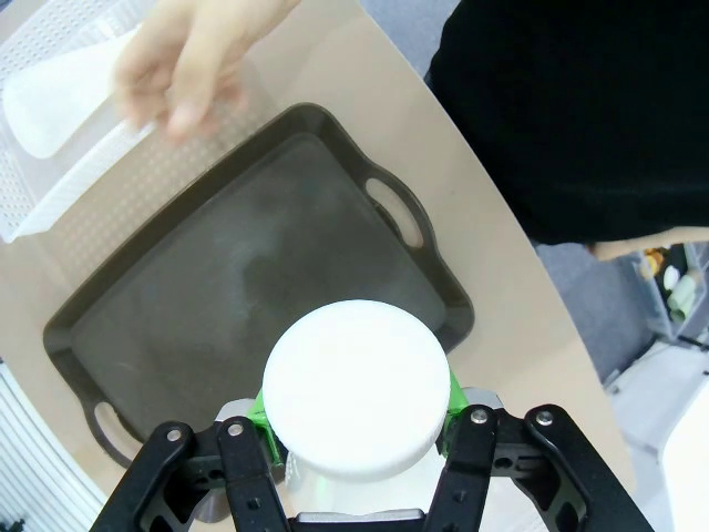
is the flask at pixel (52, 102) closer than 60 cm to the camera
yes
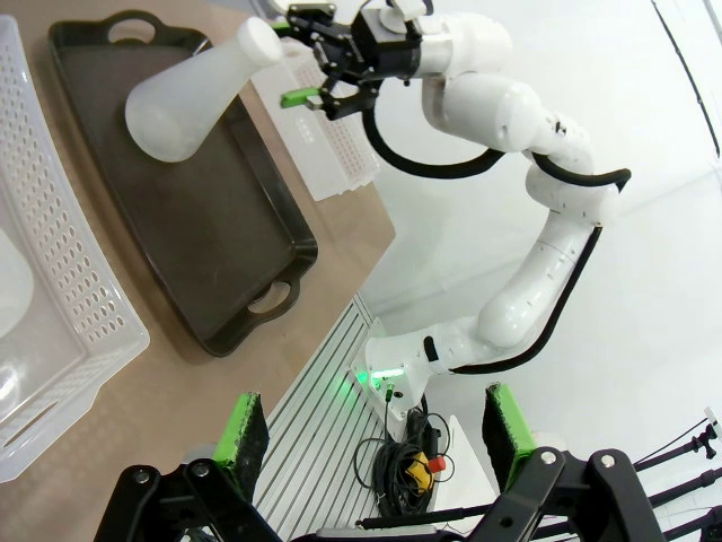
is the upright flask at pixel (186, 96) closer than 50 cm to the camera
yes
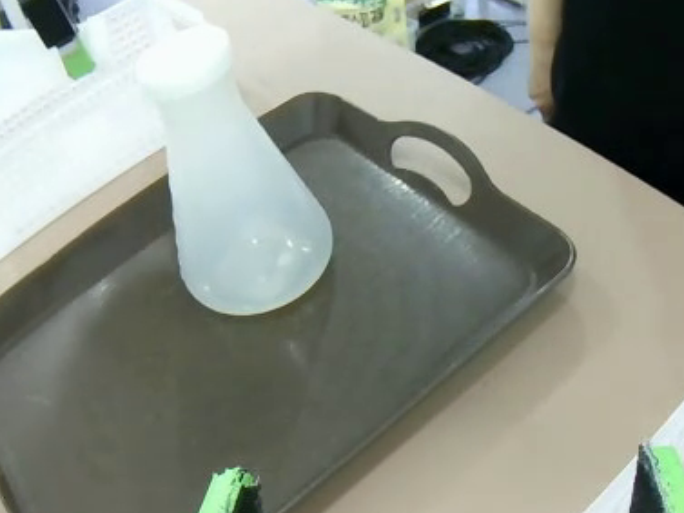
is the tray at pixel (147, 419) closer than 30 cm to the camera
no
